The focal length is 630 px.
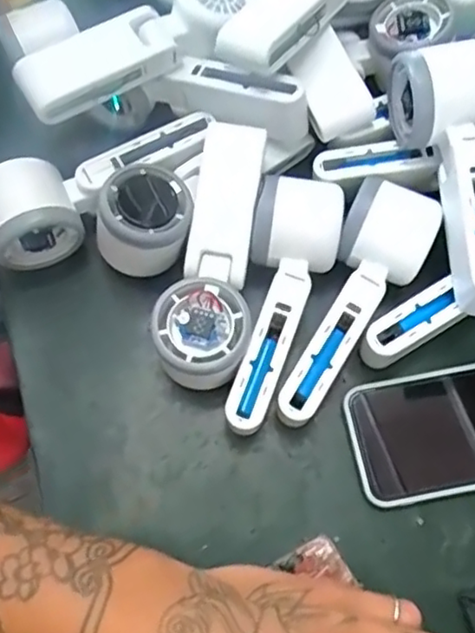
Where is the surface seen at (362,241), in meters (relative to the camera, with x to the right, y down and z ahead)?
(0.079, -0.047, 0.397)

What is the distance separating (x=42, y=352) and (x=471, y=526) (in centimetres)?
29.3

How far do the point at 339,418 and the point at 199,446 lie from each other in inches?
3.53

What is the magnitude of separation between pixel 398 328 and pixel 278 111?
157 millimetres

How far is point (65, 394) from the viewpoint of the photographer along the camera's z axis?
42.1 cm

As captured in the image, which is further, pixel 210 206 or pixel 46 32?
pixel 46 32

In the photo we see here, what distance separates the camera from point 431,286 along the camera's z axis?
39.0 cm

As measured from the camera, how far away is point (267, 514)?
38.4 centimetres

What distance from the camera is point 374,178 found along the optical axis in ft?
1.343

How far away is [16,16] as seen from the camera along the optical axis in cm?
46.0

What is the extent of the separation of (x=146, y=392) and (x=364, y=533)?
0.161 m

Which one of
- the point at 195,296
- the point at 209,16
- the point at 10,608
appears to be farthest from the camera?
the point at 209,16

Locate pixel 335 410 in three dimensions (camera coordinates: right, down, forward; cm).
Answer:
(6.3, 6.0, 40.4)

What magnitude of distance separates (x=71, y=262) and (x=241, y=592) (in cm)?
24.6

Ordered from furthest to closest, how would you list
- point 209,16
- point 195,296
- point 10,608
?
point 209,16 > point 195,296 > point 10,608

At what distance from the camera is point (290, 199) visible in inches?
15.65

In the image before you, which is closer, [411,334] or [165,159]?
[411,334]

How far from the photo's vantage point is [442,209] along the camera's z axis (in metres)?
0.397

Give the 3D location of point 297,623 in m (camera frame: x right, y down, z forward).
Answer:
(0.027, 0.135, 0.282)

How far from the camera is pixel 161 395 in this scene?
411 mm

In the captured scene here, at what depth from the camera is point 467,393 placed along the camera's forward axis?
98.7 cm

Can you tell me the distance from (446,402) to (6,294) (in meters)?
0.758

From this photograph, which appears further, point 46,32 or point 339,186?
point 46,32
